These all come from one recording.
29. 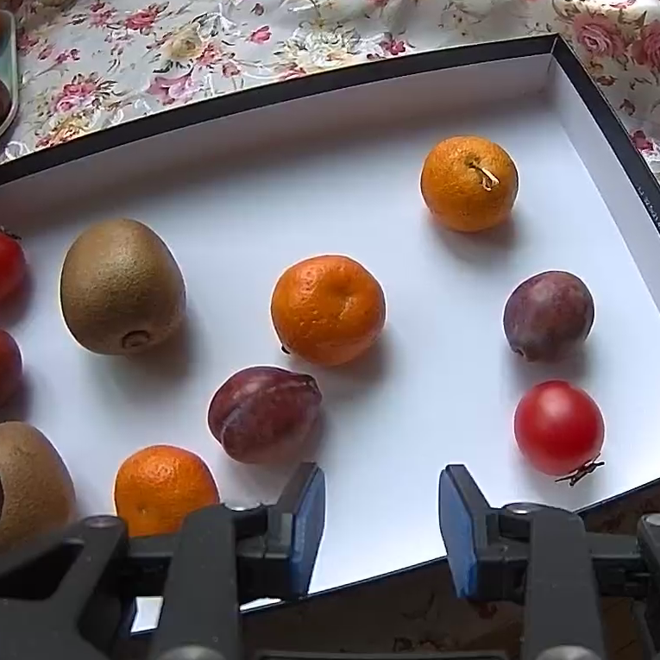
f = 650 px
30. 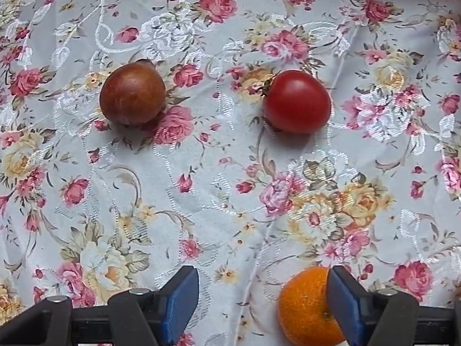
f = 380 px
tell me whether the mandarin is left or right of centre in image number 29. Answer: left
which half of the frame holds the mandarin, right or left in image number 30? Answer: right
